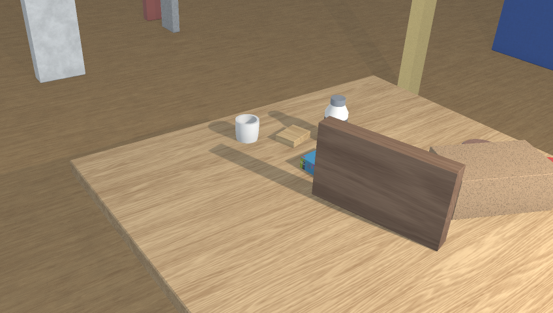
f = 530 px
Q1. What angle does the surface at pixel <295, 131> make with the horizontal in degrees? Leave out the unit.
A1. 0

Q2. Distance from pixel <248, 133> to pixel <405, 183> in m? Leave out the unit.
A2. 0.374

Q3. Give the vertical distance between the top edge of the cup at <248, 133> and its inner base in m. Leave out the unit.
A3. 0.040

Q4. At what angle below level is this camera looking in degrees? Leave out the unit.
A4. 31

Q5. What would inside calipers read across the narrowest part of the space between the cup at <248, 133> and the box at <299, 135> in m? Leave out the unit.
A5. 0.036

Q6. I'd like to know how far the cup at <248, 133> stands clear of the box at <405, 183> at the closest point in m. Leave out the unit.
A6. 0.198

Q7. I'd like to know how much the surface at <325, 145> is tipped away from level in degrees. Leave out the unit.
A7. 90

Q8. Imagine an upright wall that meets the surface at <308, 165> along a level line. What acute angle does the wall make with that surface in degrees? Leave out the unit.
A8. 1

